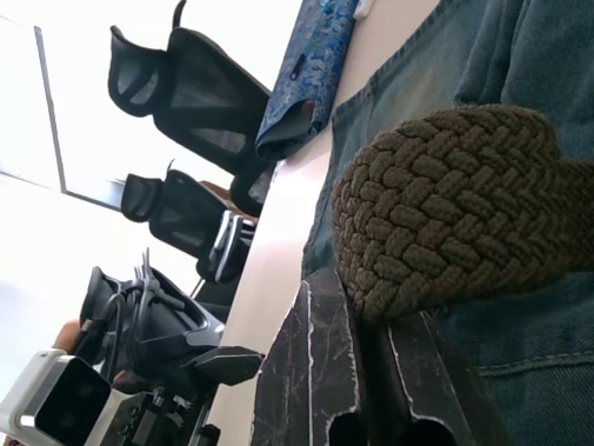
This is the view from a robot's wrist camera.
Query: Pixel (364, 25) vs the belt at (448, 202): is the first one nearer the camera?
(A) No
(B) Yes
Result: A
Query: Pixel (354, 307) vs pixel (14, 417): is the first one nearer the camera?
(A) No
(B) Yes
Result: B
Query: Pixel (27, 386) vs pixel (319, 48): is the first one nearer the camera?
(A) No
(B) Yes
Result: B
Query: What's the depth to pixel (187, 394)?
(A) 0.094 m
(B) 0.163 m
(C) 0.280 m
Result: C
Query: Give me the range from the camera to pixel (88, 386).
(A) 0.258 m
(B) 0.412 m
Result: A
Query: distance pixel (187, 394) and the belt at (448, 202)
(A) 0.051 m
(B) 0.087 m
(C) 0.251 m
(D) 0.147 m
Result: C
